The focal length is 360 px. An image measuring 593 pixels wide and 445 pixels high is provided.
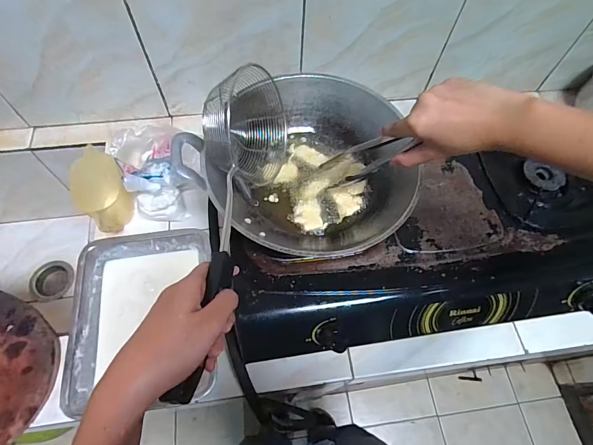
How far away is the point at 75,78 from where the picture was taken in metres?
0.69

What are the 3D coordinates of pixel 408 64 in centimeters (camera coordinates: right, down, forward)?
(23.6, -33.2, 75.1)

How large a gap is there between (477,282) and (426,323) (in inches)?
3.86

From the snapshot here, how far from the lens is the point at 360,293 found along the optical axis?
0.52 metres

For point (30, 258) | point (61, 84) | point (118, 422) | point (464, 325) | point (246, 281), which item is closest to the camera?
point (118, 422)

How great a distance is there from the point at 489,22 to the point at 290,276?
63.6 cm

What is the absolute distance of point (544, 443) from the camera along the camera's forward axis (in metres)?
1.19

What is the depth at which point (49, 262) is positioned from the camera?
0.94 m

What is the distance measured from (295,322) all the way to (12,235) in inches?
34.02

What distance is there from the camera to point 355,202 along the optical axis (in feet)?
1.77

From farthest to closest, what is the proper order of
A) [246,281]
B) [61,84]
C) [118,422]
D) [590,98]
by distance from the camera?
[590,98] → [61,84] → [246,281] → [118,422]

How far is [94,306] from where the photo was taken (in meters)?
0.60

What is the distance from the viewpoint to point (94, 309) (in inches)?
23.36

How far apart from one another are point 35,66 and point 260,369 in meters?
0.68

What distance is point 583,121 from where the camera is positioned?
262 millimetres

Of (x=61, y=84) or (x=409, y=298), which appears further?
(x=61, y=84)

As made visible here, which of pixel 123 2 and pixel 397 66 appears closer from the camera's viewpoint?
pixel 123 2

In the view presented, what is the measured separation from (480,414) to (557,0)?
4.001 ft

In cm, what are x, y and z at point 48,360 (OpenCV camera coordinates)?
(-37.8, 21.1, 54.8)

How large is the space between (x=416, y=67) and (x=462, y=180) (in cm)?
30.0

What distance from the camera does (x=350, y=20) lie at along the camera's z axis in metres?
0.65

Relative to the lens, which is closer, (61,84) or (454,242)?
(454,242)

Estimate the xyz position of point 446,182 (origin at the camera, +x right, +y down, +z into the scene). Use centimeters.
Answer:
(25.6, -6.8, 61.2)
